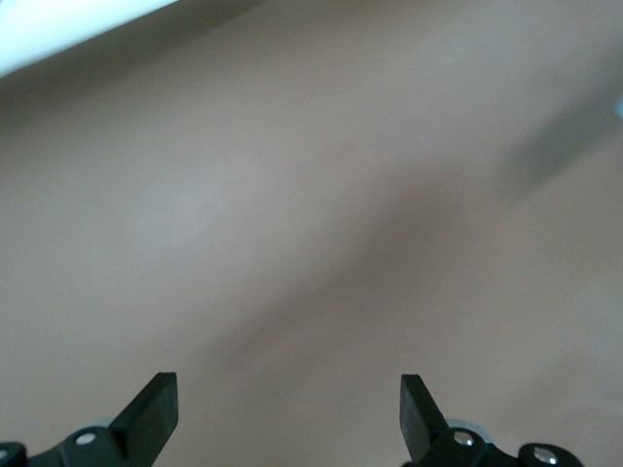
How big is the depth gap between pixel 421,72 and pixel 82,331?
A: 4.4 centimetres
B: 18.6 centimetres
C: 9.0 centimetres
D: 38.5 centimetres
C: 9.0 centimetres
Find the distance between pixel 430,332 and the camera.
A: 60.4 centimetres
B: 31.7 centimetres
A: 60.4 centimetres
How far back from the lens is pixel 210,371?
A: 54.1 centimetres
B: 30.7 centimetres
A: 54.1 centimetres
Give me the range from the camera to pixel 534,226.
A: 124.9 centimetres
B: 63.3 centimetres
B: 63.3 centimetres
What's the z-distance of pixel 505,417 from the camera?
A: 62.4 centimetres
B: 116.1 centimetres
A: 62.4 centimetres
